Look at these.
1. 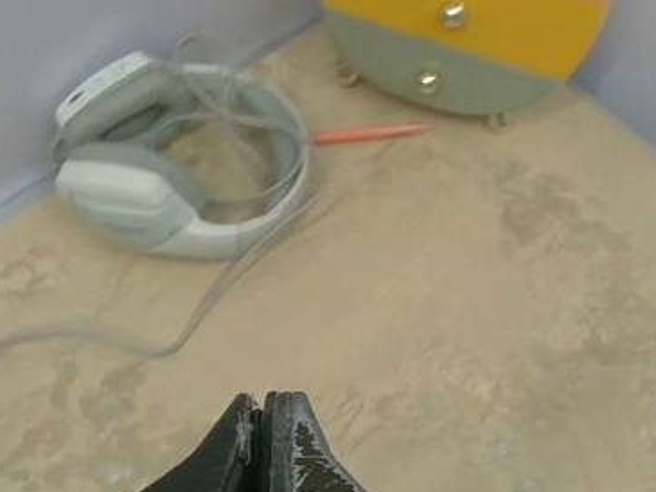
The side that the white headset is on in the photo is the left.
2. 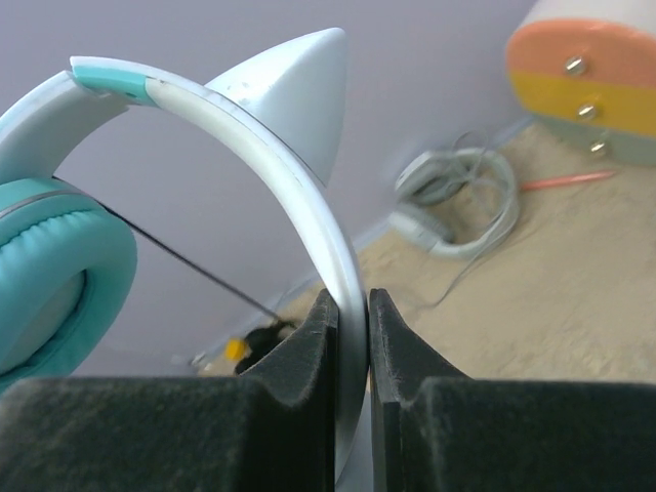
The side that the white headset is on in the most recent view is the right.
